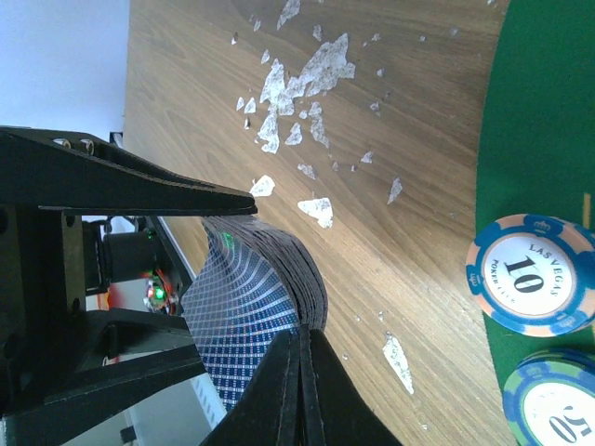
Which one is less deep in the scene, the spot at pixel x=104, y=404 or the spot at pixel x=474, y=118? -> spot at pixel x=104, y=404
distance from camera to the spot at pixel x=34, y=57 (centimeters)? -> 52.5
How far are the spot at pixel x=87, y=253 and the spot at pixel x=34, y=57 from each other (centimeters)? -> 33.2
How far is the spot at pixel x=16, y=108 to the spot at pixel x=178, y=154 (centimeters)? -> 33.5
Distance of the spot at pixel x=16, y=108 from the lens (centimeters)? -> 54.7
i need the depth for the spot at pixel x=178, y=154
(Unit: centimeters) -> 41.4
